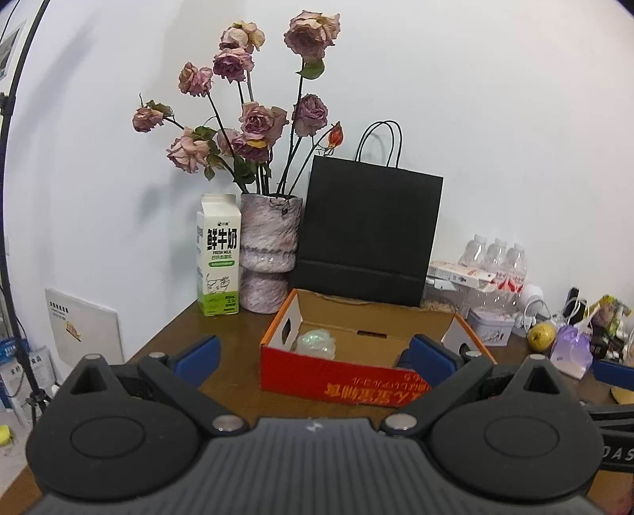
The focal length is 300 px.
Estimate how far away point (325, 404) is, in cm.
35.9
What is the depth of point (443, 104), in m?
0.58
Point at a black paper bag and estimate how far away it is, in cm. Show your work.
Pixel: (368, 224)
Opposite edges: (354, 297), (379, 165)
Apparent size = √((379 - 354)² + (297 - 165)²) = 134 px
Real size ≈ 26.2 cm
Depth = focal length × real size / apparent size = 300 × 26.2 / 134 = 58.7 cm
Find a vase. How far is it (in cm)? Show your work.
Pixel: (269, 218)
Opposite edges: (240, 251), (295, 256)
Apparent size = √((295 - 240)² + (256 - 251)²) = 55 px
Real size ≈ 11.0 cm
Depth = focal length × real size / apparent size = 300 × 11.0 / 55 = 60.0 cm
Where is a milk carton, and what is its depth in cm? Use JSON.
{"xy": [218, 218], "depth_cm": 52.0}
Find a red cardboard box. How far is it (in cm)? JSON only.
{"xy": [371, 333], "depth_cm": 57.6}
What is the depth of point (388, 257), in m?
0.56
